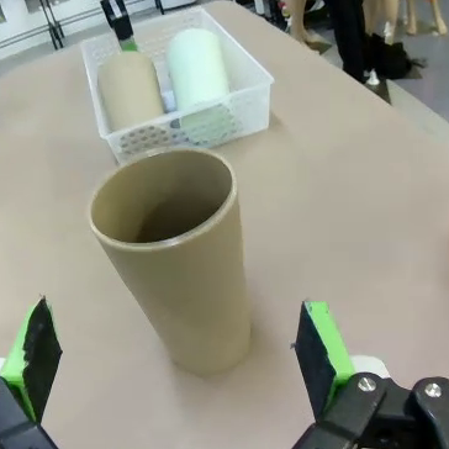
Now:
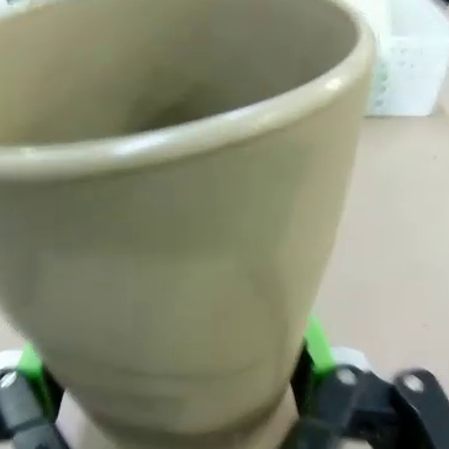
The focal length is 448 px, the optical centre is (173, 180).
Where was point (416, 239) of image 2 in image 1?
[275, 210]
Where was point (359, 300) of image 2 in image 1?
[252, 252]
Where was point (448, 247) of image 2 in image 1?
[295, 208]
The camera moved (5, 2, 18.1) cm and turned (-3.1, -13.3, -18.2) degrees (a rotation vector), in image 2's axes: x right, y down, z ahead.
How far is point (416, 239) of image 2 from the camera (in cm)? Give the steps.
Same point in image 1: (275, 210)
Lens distortion: too large to triangulate
Depth by eye ≈ 23.3 cm
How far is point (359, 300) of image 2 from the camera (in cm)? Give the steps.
Same point in image 1: (252, 252)
Lens distortion: too large to triangulate
Depth by eye ≈ 20.8 cm
